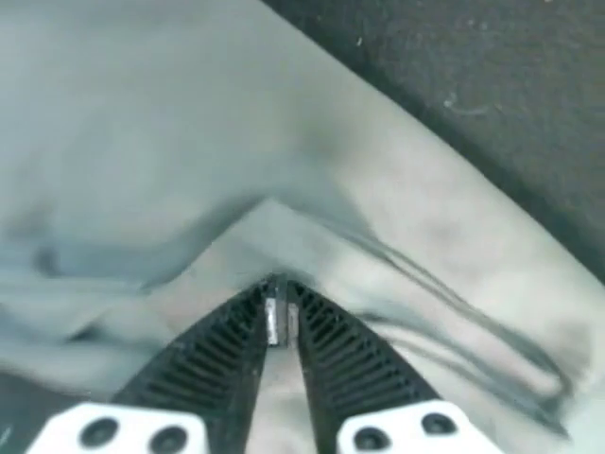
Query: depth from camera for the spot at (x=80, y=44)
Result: 5.0 in
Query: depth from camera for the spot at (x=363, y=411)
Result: 3.2 in
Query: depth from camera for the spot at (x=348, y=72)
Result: 5.1 in
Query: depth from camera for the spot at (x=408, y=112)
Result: 5.3 in
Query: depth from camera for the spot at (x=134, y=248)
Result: 5.4 in
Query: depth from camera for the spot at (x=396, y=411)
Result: 3.1 in
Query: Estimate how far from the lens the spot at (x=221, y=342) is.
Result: 3.9 in
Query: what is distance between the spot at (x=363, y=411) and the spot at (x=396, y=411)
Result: 0.3 in
